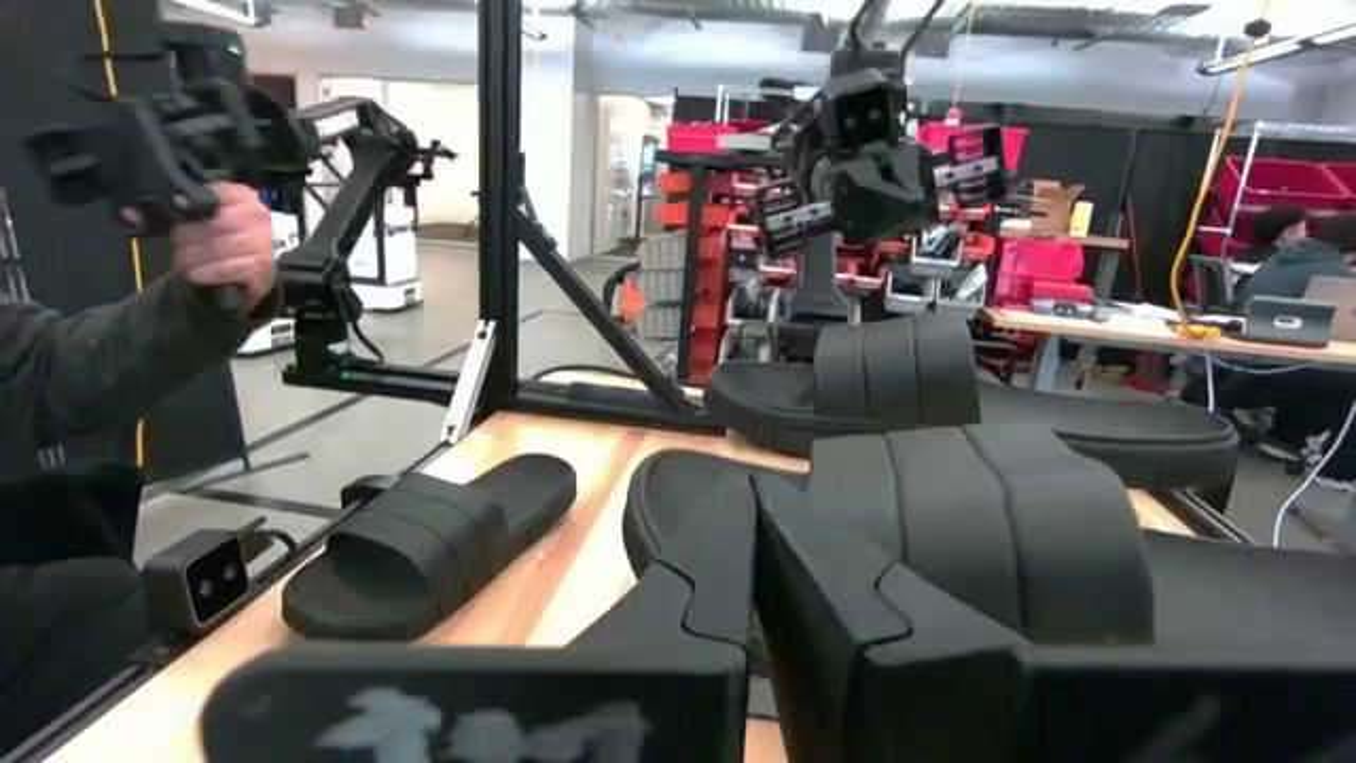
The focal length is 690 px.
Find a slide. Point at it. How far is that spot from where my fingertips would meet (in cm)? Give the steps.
Where the fingertips would meet: pixel (746, 500), depth ≈ 10.9 cm
Slide: pixel (886, 380), depth ≈ 33.4 cm
Ahead = object depth − fingertip depth = 33.4 − 10.9 = 22.5 cm
Right of the fingertips ≈ 9.0 cm
Down from the fingertips ≈ -2.0 cm
Straight-line distance = √(ahead² + right² + down²) = √(22.5² + 9.0² + (-2.0)²) = 24.3 cm
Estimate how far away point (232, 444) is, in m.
2.576
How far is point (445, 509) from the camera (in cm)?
45.9
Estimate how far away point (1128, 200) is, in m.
3.606
